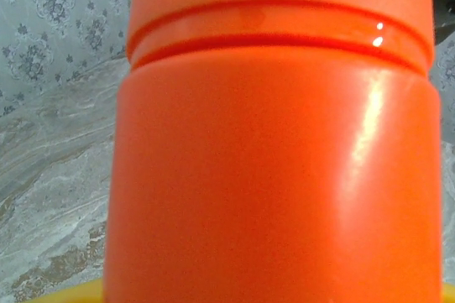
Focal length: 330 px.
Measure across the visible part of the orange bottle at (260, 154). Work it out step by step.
Physical size ≈ 5.7 cm
Opposite edges: (115, 154), (439, 154)
Size in pixels = 439 − 115 = 324 px
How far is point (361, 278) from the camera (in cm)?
4.6
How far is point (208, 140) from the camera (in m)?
0.05
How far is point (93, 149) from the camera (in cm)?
39.7
